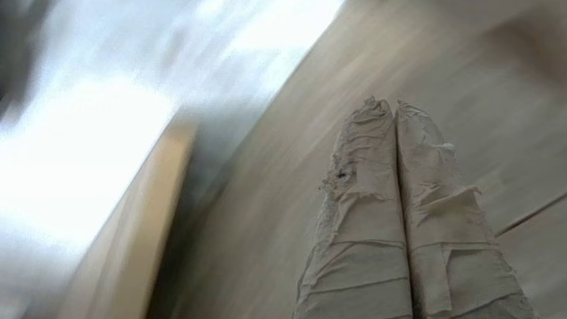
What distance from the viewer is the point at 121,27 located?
75.4 cm

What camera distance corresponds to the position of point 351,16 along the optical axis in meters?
0.635

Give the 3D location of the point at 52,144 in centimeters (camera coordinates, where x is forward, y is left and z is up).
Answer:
(96.6, 44.1, 3.1)

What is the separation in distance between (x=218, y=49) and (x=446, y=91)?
0.491 metres

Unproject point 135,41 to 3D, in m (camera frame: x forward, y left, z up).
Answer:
(0.773, 0.233, 0.190)

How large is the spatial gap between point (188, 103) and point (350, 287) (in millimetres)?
827

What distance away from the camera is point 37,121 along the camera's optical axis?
912 millimetres

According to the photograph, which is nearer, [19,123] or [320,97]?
[320,97]

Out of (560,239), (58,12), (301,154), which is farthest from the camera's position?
(58,12)

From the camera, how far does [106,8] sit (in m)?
0.730

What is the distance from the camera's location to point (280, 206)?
59.3 cm

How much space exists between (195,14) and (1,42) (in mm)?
285

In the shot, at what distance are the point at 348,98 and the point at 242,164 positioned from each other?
350mm

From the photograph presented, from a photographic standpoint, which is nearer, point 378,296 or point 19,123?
point 378,296

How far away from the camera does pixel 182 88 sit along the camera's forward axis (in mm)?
844

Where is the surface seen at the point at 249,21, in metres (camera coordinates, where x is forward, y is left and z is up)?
(0.717, 0.050, 0.213)

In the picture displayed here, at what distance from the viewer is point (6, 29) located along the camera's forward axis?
0.735 m

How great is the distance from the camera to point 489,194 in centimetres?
27.5

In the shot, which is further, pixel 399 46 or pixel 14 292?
pixel 14 292

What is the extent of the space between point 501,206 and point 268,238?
368 millimetres

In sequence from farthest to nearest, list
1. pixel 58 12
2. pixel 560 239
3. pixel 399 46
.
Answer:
pixel 58 12 > pixel 399 46 > pixel 560 239

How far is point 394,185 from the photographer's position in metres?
0.092

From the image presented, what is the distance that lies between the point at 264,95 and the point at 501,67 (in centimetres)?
56.5
